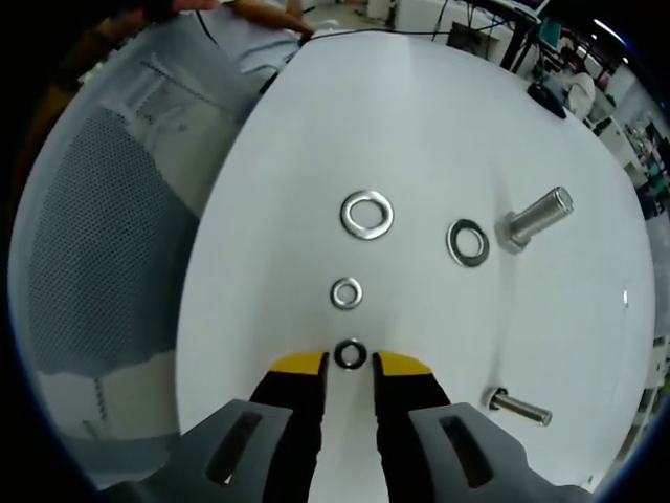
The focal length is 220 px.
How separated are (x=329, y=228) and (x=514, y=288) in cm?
14.4

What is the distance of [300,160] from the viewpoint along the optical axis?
0.521 feet

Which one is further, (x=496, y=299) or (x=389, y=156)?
(x=389, y=156)

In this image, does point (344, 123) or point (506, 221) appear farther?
point (344, 123)

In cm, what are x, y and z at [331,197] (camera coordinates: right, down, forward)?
(-0.9, -4.0, 14.9)

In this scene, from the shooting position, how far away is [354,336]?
125 millimetres

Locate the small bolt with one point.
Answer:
[516, 407]

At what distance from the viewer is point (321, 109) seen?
176mm

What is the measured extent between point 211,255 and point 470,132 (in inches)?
10.04

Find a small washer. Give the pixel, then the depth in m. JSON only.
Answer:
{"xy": [350, 353], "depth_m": 0.122}

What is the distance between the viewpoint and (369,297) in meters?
0.131

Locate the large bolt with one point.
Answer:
[535, 218]

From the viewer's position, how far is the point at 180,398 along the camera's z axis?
0.109m

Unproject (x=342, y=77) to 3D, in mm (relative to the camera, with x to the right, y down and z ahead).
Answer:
(-1, -207, 195)

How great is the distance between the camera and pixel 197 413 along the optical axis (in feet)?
0.350

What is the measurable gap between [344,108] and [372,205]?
0.111 meters

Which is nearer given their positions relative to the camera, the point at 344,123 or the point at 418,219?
the point at 418,219

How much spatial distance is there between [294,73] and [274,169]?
0.542 ft

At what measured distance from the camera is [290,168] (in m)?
0.157

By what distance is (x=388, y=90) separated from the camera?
0.611 feet
